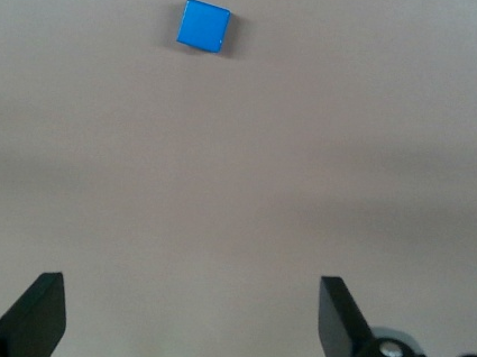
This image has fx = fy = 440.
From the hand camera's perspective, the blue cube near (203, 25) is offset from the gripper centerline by 137 millimeters up.
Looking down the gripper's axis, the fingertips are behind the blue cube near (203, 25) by 343 millimeters.
